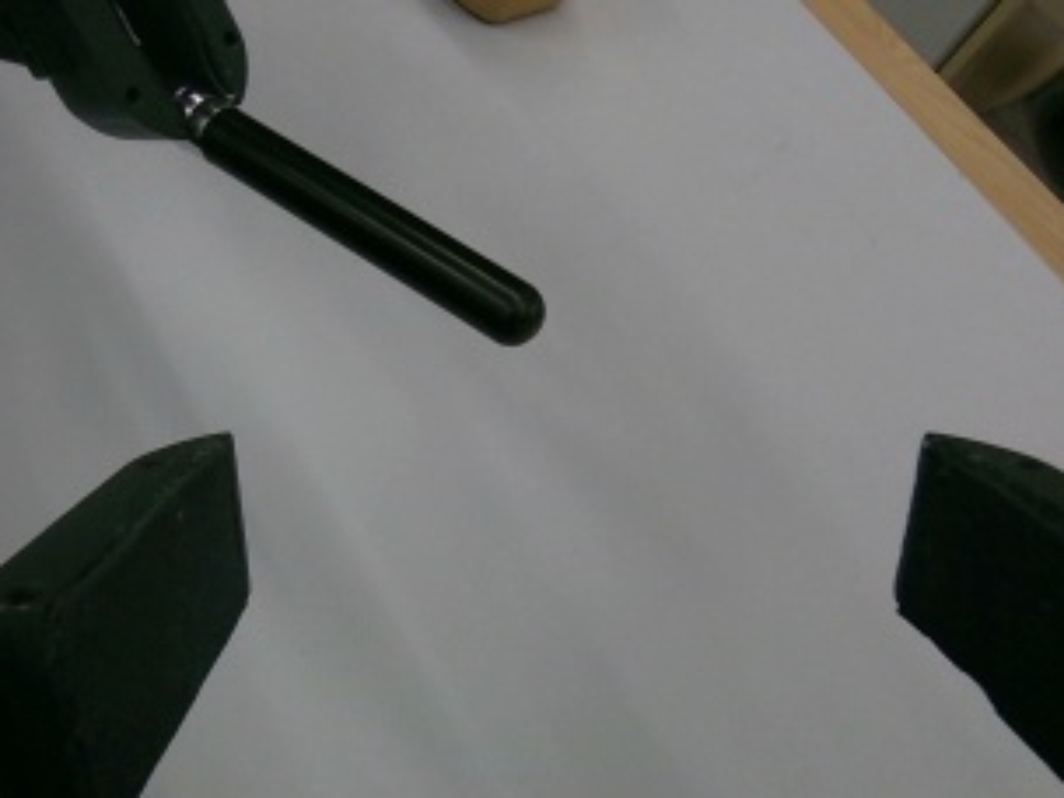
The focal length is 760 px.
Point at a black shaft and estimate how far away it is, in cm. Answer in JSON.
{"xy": [418, 253], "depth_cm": 13.4}
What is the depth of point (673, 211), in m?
0.317
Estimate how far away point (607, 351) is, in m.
0.275
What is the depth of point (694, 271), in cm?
30.5
